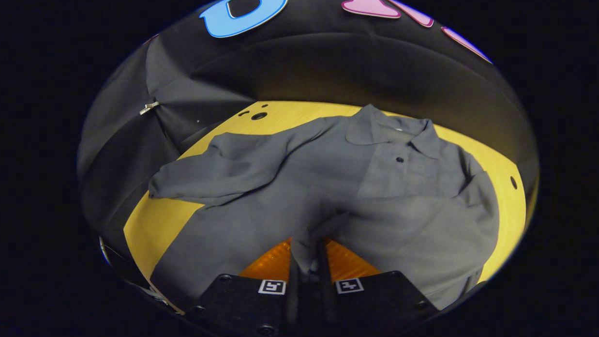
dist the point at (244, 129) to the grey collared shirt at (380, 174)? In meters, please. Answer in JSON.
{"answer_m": 0.381}

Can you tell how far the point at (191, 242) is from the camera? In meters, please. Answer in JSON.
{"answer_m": 0.168}

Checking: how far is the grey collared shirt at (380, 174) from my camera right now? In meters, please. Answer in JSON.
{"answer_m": 0.216}

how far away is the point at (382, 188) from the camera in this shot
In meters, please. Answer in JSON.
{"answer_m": 0.195}

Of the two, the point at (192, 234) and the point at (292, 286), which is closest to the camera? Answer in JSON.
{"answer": "point at (292, 286)"}

